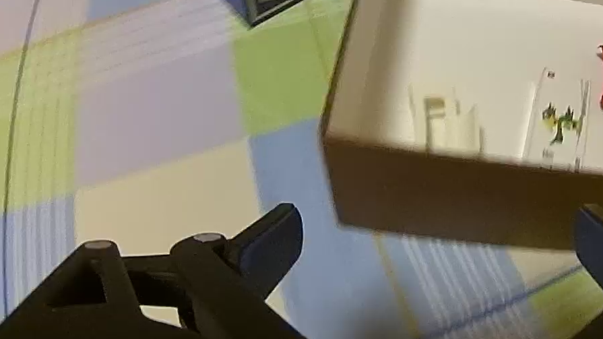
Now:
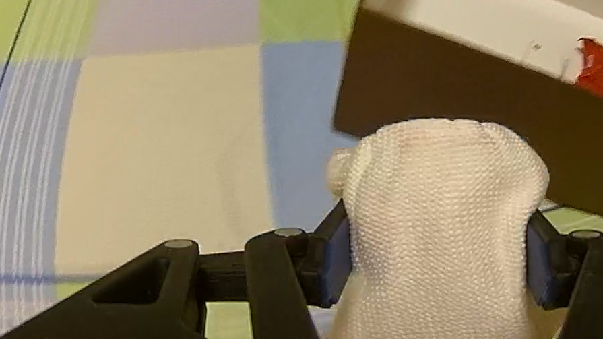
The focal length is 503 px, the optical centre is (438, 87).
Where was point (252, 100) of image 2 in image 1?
[250, 208]
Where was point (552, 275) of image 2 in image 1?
on the gripper
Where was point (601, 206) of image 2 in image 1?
out of view
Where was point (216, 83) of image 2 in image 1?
[210, 196]
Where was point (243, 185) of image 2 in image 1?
hidden
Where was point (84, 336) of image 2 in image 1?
on the gripper
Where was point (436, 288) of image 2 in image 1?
out of view
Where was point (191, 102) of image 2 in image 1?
[188, 223]
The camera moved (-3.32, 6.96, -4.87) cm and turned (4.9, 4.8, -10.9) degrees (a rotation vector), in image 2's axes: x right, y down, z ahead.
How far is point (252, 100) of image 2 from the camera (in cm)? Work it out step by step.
Match in image 1: (250, 208)
Lens distortion: too large to triangulate
Depth ≈ 34.1 cm
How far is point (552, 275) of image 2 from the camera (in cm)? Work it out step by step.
Match in image 1: it moves with the camera, so can't triangulate
Depth ≈ 10.1 cm
